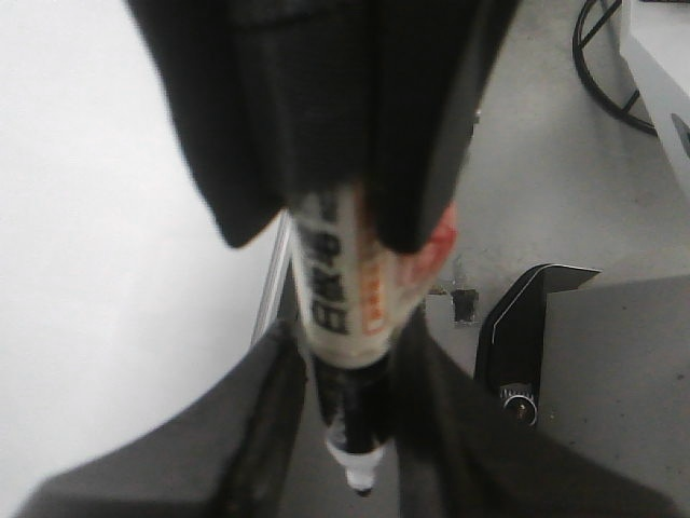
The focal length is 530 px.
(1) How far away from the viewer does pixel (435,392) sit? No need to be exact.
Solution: 9 centimetres
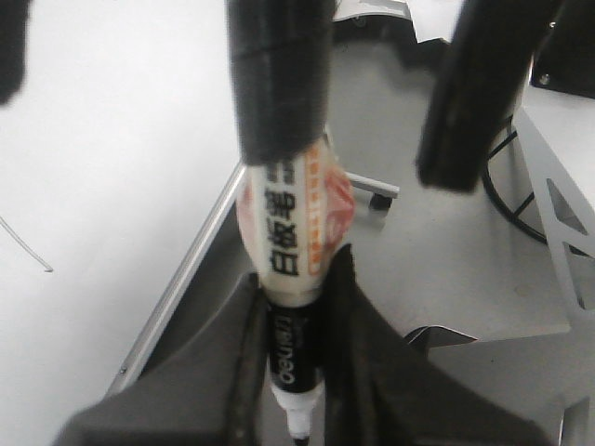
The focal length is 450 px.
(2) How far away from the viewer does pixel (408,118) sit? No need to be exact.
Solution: 154 centimetres
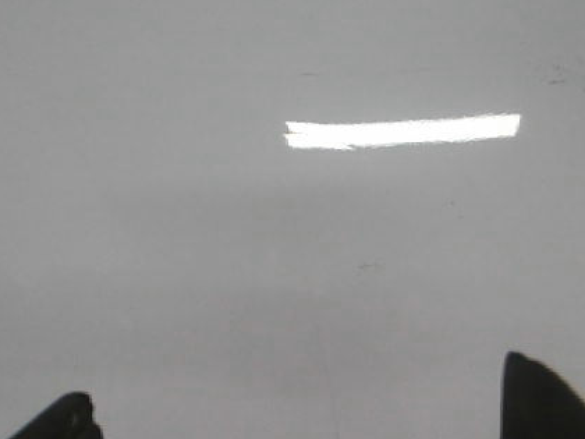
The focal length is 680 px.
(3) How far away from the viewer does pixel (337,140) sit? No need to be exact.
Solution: 35 centimetres
